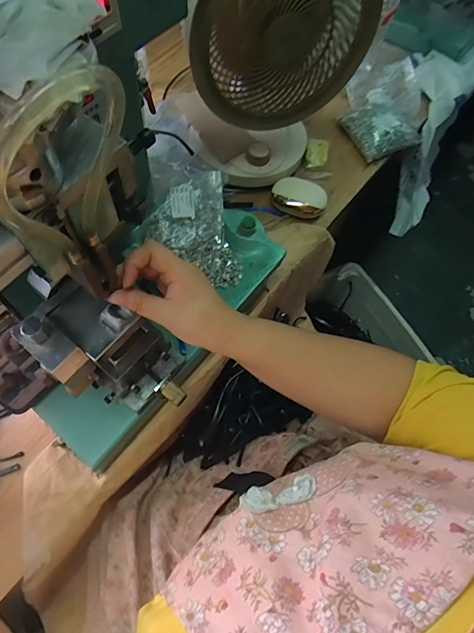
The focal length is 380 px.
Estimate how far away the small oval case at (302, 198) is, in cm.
61.1
